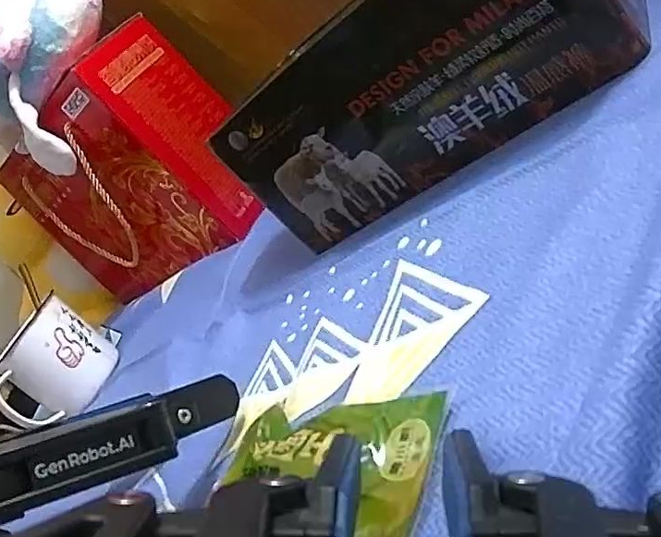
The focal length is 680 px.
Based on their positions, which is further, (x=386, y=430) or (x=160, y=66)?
(x=160, y=66)

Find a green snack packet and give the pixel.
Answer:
[373, 489]

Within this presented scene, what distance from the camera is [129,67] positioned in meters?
0.528

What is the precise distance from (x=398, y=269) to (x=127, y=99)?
0.339 m

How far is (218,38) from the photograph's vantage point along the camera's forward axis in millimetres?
580

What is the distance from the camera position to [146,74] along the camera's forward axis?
21.12 inches

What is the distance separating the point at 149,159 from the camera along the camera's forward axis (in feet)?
1.733

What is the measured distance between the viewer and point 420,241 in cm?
26.8

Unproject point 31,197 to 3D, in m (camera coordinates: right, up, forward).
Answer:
(-0.281, 0.067, 0.604)

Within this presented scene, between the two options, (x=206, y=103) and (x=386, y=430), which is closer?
(x=386, y=430)

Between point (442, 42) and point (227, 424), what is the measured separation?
184mm

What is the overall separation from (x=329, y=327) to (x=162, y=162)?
0.297m

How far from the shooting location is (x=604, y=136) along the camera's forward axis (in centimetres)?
21.3

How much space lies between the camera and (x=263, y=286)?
382 mm

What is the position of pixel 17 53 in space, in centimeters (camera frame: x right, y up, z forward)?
(-24.6, 16.6, 47.9)

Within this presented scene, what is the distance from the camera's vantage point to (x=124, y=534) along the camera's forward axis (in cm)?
8.1

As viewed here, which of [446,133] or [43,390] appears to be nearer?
[446,133]

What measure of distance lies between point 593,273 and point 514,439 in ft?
0.167
